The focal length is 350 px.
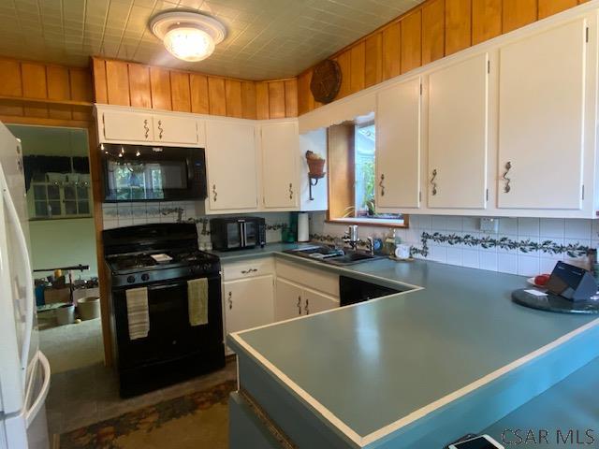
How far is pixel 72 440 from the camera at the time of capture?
6.72 ft

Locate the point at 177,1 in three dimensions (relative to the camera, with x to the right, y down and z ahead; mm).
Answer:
(-669, -1223, 1924)

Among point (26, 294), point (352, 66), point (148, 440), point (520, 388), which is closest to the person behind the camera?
point (520, 388)

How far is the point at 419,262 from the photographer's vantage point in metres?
2.38

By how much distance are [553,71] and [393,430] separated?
5.17 ft

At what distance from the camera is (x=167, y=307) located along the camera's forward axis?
255 cm

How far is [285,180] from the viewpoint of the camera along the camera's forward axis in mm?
3260

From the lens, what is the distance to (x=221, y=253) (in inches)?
120

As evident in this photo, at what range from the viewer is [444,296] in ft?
5.23

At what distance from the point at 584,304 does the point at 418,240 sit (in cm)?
118

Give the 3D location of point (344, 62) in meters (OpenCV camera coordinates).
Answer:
(0.34, -1.23, 2.67)

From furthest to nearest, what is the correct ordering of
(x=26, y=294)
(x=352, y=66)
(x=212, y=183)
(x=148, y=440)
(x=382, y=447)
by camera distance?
(x=212, y=183) → (x=352, y=66) → (x=148, y=440) → (x=26, y=294) → (x=382, y=447)

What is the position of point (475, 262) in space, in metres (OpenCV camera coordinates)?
(1.07, 0.23, 2.12)

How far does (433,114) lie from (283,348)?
1573 mm

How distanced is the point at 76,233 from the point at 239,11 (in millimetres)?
2421

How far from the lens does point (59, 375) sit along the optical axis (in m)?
2.82

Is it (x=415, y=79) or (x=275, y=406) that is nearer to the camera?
(x=275, y=406)

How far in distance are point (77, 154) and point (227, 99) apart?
1.37m

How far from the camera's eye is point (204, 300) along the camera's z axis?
2670mm

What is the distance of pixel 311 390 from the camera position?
85 cm

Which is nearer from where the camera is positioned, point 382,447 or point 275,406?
point 382,447

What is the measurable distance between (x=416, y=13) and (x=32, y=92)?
9.18 feet

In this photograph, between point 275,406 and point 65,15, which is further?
point 65,15
